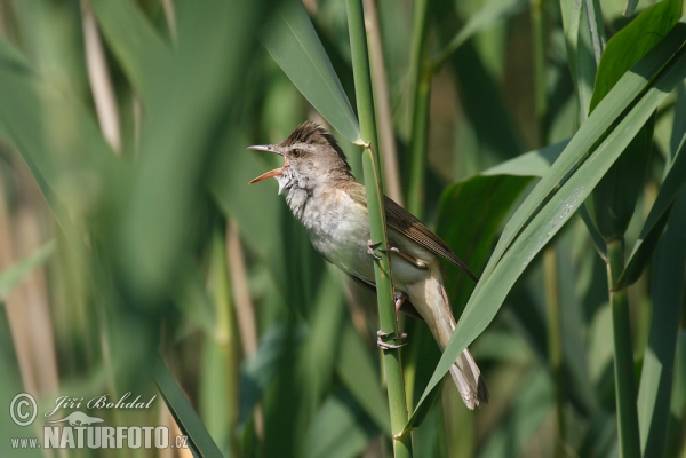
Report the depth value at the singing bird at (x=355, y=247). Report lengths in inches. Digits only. 20.8
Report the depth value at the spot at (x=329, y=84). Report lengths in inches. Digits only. 15.2
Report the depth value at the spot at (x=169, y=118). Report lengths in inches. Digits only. 11.6
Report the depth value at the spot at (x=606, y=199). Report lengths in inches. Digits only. 17.3
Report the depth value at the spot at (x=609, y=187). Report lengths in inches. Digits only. 17.3
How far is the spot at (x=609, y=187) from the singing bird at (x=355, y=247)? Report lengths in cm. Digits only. 13.9
